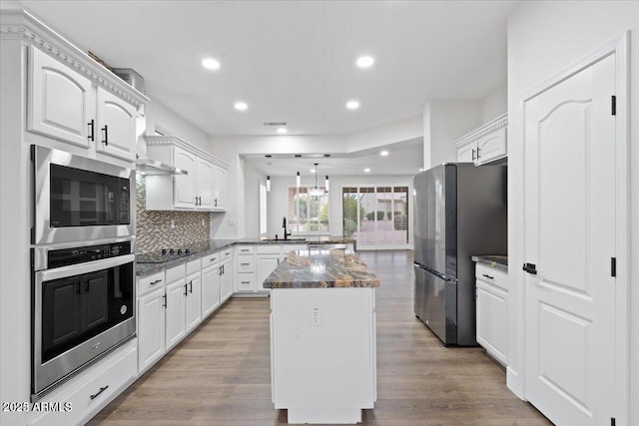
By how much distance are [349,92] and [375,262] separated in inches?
222

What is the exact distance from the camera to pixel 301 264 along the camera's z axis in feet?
8.29

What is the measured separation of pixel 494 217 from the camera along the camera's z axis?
9.80ft

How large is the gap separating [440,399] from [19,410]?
2.43 meters

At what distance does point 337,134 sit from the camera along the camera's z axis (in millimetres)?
5672

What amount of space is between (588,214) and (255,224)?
758 centimetres

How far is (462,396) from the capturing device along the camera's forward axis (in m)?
2.22

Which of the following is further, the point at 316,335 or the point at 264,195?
the point at 264,195

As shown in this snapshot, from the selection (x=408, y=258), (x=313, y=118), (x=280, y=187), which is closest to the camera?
(x=313, y=118)

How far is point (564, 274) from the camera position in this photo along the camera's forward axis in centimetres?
182

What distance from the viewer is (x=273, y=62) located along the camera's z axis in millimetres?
2982

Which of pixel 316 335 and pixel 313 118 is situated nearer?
pixel 316 335

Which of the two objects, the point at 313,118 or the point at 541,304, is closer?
the point at 541,304

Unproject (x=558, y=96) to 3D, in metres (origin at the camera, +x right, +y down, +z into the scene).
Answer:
(1.44, -0.70, 1.87)

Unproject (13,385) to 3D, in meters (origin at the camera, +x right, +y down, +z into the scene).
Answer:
(-1.48, 0.83, 1.50)

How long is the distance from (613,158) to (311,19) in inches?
81.8

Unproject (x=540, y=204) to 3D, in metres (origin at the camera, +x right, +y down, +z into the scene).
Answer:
(1.44, -0.06, 2.03)

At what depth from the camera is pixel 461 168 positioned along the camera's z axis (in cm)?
301

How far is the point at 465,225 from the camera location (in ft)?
9.83

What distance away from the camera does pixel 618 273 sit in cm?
148

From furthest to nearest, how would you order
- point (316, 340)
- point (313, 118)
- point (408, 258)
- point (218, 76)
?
point (408, 258) > point (313, 118) > point (218, 76) > point (316, 340)

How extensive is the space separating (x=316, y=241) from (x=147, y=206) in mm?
2491

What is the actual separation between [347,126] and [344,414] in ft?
13.8
